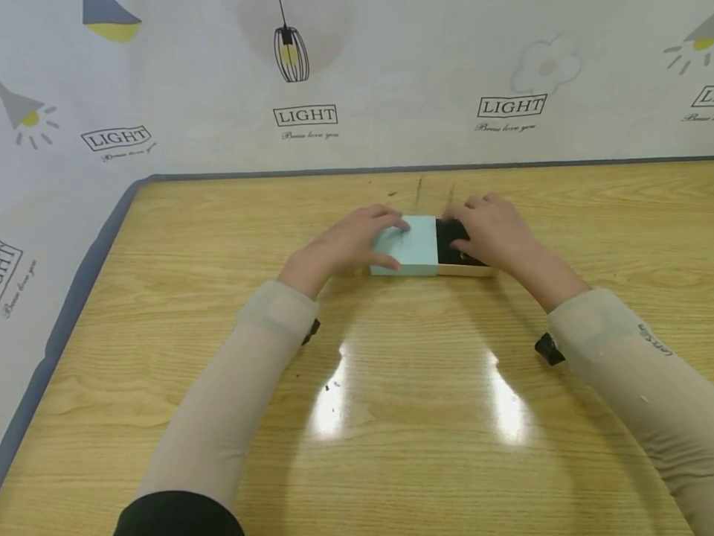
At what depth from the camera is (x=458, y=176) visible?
614 millimetres

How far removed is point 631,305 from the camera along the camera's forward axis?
0.47 metres

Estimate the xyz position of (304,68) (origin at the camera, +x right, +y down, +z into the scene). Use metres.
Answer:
(-0.068, -0.289, 0.487)

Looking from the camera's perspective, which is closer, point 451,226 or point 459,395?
point 459,395

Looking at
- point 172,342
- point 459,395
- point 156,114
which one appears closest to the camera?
point 459,395

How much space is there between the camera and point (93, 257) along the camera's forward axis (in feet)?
1.88

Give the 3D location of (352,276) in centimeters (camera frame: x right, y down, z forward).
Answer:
(-0.6, 1.4, 52.8)

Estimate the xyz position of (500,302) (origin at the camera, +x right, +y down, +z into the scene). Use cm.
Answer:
(18.9, 5.0, 49.3)

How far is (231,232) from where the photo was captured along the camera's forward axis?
0.59 metres

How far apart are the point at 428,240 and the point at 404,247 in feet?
0.12

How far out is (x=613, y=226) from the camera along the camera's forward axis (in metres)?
0.54

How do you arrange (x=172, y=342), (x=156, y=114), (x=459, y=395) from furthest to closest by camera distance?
(x=156, y=114) → (x=172, y=342) → (x=459, y=395)

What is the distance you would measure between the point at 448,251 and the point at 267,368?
0.29m

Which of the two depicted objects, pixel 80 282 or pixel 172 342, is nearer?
pixel 172 342

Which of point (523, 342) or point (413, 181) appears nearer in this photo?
point (523, 342)

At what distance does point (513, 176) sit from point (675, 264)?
0.26 m

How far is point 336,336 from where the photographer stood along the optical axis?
48.2cm

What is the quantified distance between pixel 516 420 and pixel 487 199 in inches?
11.51

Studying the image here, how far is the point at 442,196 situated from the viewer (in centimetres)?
59.9

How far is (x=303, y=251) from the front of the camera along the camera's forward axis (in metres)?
0.42

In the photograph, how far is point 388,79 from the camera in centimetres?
50.1

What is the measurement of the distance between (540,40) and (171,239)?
1.945 feet

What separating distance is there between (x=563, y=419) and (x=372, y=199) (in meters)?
0.41
